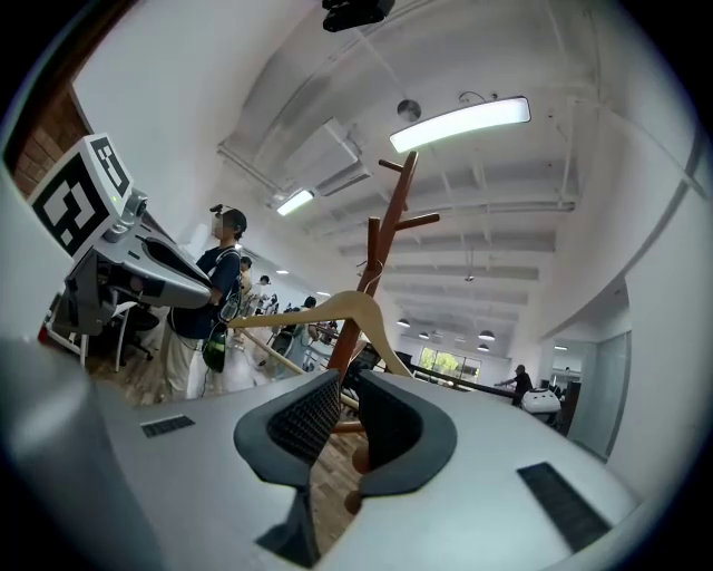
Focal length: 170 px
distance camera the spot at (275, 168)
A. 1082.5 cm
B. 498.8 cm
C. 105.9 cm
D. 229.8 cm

D. 229.8 cm

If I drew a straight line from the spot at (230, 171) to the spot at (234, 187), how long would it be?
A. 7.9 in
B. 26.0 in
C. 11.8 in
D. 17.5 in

D. 17.5 in

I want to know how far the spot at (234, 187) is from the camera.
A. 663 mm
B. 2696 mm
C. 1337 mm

B. 2696 mm

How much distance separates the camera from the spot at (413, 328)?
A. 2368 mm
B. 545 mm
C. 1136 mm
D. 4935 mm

D. 4935 mm

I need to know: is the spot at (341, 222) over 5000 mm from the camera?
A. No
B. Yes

A. No

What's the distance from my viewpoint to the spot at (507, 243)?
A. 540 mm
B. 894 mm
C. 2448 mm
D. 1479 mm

C. 2448 mm

